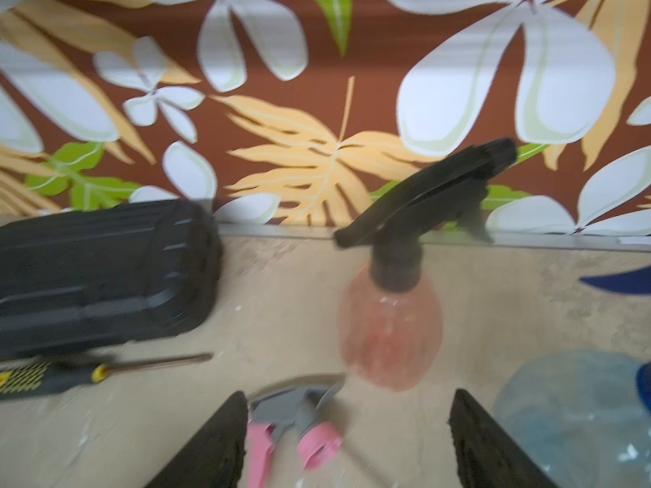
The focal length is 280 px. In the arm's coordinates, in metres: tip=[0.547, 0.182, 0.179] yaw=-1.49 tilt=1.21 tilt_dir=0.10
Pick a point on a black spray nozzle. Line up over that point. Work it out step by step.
Black spray nozzle: pixel (441, 195)
Where the gripper would land: (359, 471)
Error right in the picture ≈ 0.044 m
Error up in the picture ≈ 0.078 m
Picture right, in the arm's axes = (cos(yaw), sin(yaw)) = (cos(-1.49), sin(-1.49)) = (0.081, -0.997)
Picture up, in the arm's axes = (-sin(yaw), cos(yaw)) = (0.997, 0.081)
Move = error right · picture right + error up · picture up = 0.044 · (0.081, -0.997) + 0.078 · (0.997, 0.081) = (0.081, -0.038) m
Goal = tip + move = (0.547, 0.182) + (0.081, -0.038) = (0.628, 0.144) m
Distance to move = √(0.081² + (-0.038)²) = 0.089 m
Lined up to begin with (within 0.02 m)? 0.089 ≥ 0.02, so no
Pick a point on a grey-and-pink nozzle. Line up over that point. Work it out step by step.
Grey-and-pink nozzle: pixel (289, 407)
Where the gripper would land: (359, 471)
Error right in the picture ≈ -0.056 m
Error up in the picture ≈ 0.037 m
Picture right, in the arm's axes = (cos(yaw), sin(yaw)) = (cos(-1.49), sin(-1.49)) = (0.081, -0.997)
Picture up, in the arm's axes = (-sin(yaw), cos(yaw)) = (0.997, 0.081)
Move = error right · picture right + error up · picture up = -0.056 · (0.081, -0.997) + 0.037 · (0.997, 0.081) = (0.032, 0.059) m
Goal = tip + move = (0.547, 0.182) + (0.032, 0.059) = (0.579, 0.241) m
Distance to move = √(0.032² + 0.059²) = 0.067 m
Lined up to begin with (within 0.02 m)? 0.067 ≥ 0.02, so no
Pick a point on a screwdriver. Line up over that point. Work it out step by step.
Screwdriver: pixel (43, 378)
Where the gripper would land: (359, 471)
Error right in the picture ≈ -0.278 m
Error up in the picture ≈ 0.058 m
Picture right, in the arm's axes = (cos(yaw), sin(yaw)) = (cos(-1.49), sin(-1.49)) = (0.081, -0.997)
Picture up, in the arm's axes = (-sin(yaw), cos(yaw)) = (0.997, 0.081)
Move = error right · picture right + error up · picture up = -0.278 · (0.081, -0.997) + 0.058 · (0.997, 0.081) = (0.035, 0.282) m
Goal = tip + move = (0.547, 0.182) + (0.035, 0.282) = (0.582, 0.464) m
Distance to move = √(0.035² + 0.282²) = 0.284 m
Lined up to begin with (within 0.02 m)? 0.284 ≥ 0.02, so no
